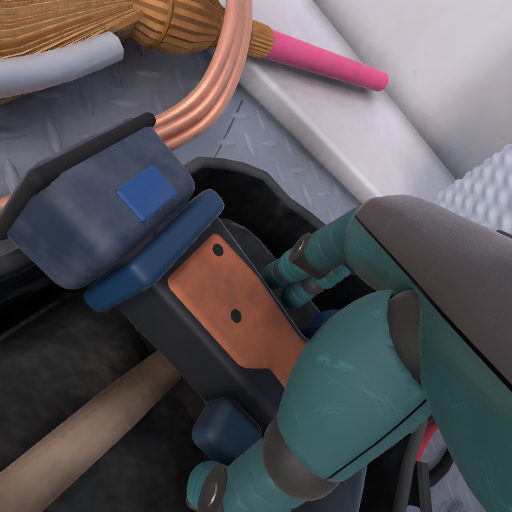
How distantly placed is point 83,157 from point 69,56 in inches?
5.21

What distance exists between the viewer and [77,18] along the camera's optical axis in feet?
0.74

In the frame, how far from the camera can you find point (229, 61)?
25.3 centimetres

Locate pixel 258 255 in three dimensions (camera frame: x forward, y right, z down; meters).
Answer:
(0.248, 0.002, 0.000)

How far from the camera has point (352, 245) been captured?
0.12 meters

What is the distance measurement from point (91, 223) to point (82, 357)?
0.244ft

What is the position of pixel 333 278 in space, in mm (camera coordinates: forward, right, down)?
(185, 38, 11)

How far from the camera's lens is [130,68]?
11.84 inches

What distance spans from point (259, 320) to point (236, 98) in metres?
0.29

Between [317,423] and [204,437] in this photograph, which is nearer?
[317,423]

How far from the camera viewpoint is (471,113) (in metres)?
0.56

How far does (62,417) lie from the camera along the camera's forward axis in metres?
0.15

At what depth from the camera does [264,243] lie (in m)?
0.29

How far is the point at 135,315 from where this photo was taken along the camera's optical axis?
148 mm

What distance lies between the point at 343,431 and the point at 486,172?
0.37 m

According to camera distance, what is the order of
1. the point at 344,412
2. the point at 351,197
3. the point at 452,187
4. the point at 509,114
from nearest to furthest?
the point at 344,412, the point at 452,187, the point at 351,197, the point at 509,114

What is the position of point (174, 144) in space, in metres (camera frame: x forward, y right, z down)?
(0.253, -0.055, -0.075)

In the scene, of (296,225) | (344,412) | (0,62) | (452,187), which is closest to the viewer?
(344,412)

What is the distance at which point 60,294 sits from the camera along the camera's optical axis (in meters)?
0.21

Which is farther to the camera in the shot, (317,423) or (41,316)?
(41,316)

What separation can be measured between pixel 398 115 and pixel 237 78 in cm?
39.6

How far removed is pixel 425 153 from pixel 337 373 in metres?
0.60

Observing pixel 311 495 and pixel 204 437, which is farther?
pixel 204 437
